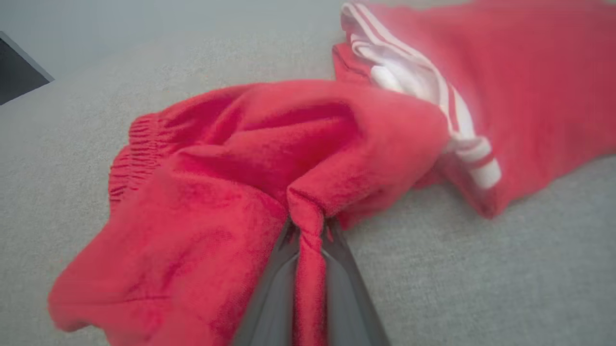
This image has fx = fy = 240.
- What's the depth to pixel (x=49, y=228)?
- Around 17.7 centimetres.
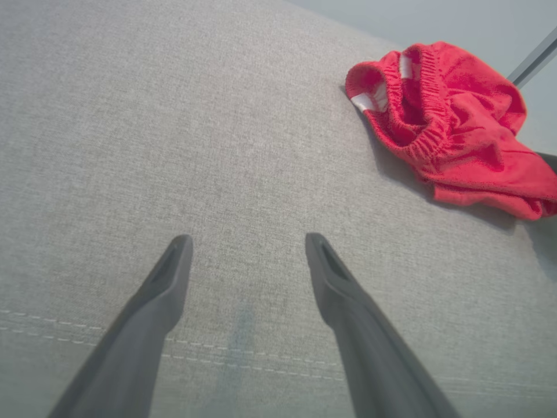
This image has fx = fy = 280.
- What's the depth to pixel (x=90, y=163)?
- Around 13.9 centimetres.
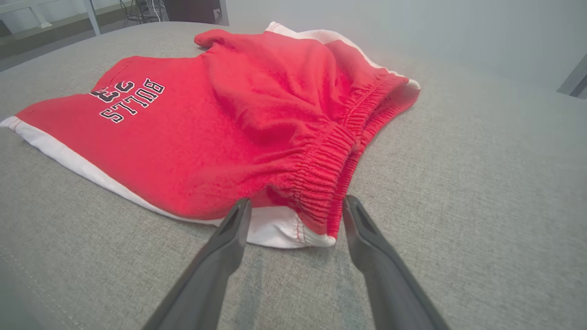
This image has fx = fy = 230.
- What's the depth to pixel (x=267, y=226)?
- Around 12.7 centimetres.
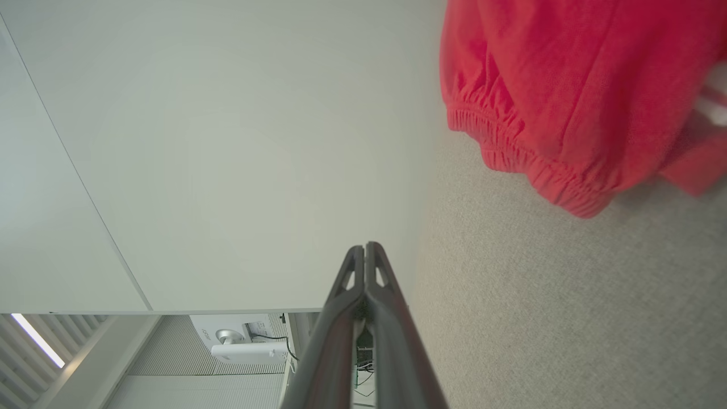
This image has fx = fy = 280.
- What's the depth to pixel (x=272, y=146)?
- Around 62.0 centimetres.
